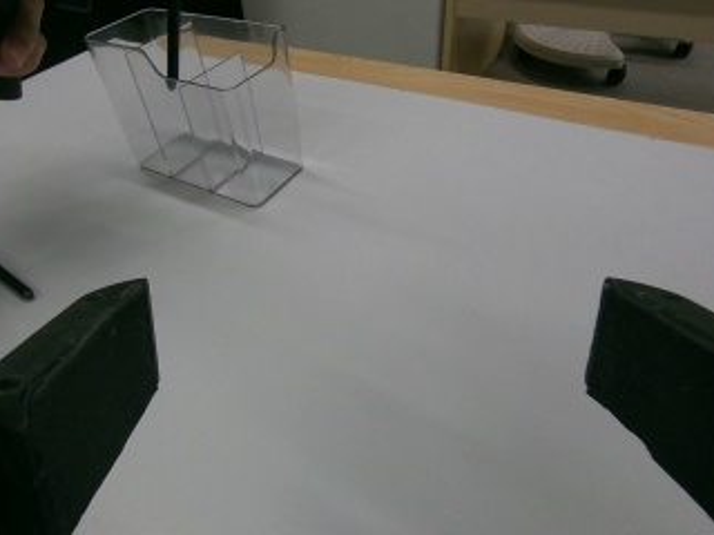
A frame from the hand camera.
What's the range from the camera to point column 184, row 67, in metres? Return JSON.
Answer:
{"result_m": 0.335}
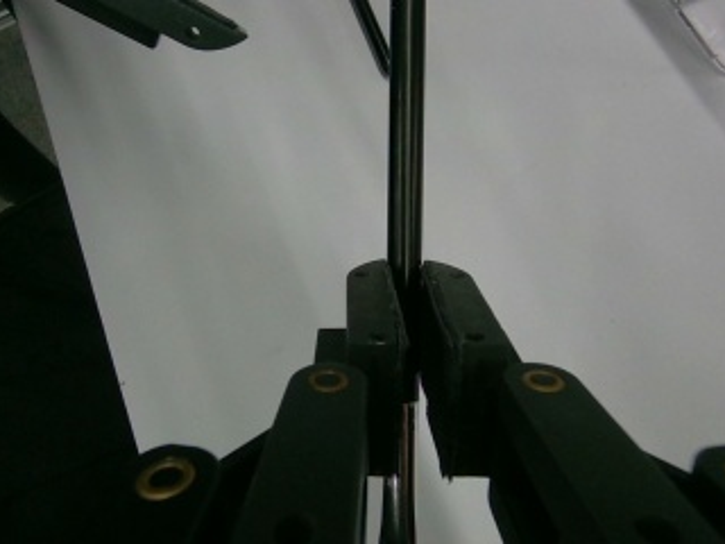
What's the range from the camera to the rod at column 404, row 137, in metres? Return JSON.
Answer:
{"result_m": 0.087}
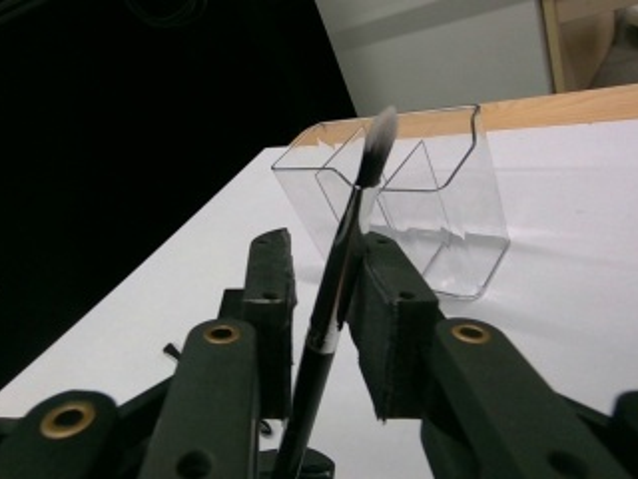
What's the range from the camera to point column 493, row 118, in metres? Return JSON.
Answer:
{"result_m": 0.468}
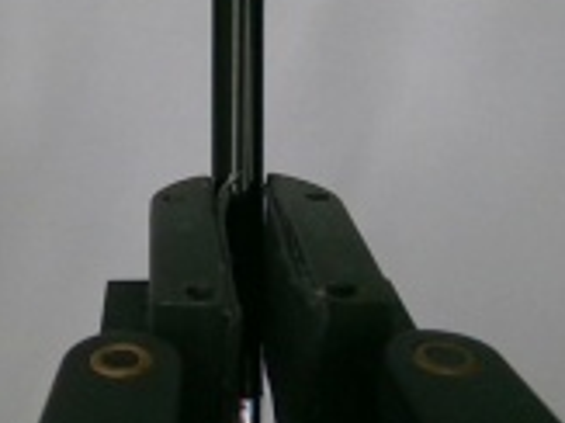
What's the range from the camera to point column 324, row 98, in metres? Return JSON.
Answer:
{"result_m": 0.194}
